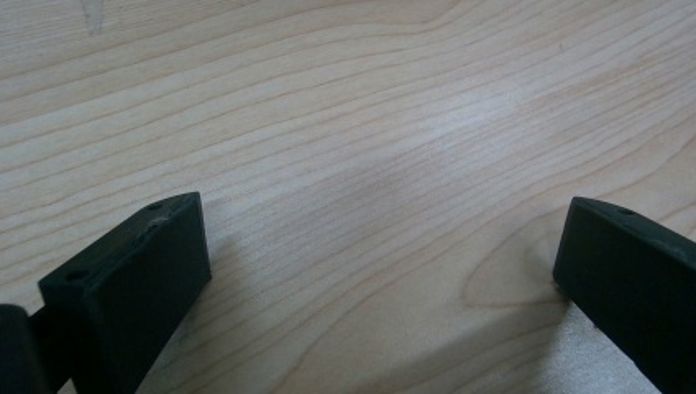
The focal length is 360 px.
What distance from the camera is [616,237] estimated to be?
7.4 cm

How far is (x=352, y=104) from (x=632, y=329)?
0.096 metres

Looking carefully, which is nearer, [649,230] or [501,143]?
[649,230]

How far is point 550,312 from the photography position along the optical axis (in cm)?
10.7

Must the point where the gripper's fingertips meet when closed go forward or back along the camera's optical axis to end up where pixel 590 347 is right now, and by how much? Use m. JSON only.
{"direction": "back", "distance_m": 0.020}

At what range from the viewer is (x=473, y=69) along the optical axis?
0.421ft

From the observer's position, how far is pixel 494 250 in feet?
0.364

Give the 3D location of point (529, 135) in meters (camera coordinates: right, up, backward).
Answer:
(0.063, 0.021, -0.123)

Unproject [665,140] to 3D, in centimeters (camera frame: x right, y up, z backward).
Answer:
(11.2, 2.0, -12.4)

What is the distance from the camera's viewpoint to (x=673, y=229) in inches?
4.54

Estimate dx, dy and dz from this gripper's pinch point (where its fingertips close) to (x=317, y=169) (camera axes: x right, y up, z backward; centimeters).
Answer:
(-2.0, 1.6, -0.3)

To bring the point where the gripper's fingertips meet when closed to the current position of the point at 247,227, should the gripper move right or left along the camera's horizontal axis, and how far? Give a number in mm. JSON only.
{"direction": "left", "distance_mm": 41}

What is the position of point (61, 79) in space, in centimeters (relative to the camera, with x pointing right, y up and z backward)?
(-10.2, 4.2, -12.6)

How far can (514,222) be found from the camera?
11.4 cm

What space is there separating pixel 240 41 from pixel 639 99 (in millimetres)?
147

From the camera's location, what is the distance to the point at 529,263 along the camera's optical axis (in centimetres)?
11.0

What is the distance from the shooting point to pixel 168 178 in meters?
0.114

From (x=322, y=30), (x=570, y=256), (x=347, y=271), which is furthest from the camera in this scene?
(x=322, y=30)

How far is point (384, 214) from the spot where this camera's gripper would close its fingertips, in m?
0.003

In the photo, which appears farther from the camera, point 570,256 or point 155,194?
point 155,194

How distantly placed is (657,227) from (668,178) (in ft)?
0.224

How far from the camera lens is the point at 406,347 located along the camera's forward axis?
101 millimetres

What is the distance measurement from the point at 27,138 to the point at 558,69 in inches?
7.29

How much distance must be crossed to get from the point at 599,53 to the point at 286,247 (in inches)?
5.31

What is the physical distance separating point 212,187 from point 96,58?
0.071m

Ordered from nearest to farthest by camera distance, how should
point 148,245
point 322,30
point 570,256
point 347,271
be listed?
point 148,245
point 570,256
point 347,271
point 322,30

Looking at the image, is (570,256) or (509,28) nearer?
(570,256)
